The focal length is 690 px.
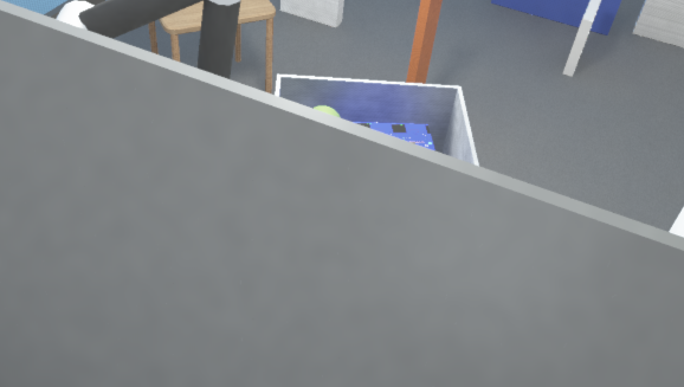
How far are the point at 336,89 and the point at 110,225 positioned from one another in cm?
59.9

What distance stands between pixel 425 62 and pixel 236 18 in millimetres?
1739

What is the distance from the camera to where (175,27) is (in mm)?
2522

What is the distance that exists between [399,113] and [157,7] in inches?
24.08

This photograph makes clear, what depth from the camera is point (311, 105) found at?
1.54m

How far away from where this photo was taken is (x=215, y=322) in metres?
1.18

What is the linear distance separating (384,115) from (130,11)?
24.43 inches

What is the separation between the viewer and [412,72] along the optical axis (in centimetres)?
275.5

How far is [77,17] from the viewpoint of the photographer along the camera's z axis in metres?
1.17

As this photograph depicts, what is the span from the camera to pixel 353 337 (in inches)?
40.67

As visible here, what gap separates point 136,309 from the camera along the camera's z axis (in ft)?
4.17

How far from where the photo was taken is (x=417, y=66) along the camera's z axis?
2.73 meters

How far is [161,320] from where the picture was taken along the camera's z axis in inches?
49.40

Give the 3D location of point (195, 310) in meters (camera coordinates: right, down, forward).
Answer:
(-0.249, 0.200, 1.181)

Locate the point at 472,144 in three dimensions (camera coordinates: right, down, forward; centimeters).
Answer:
(25.7, -9.5, 137.3)

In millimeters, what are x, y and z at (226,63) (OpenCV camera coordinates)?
(-207, -233, 1240)
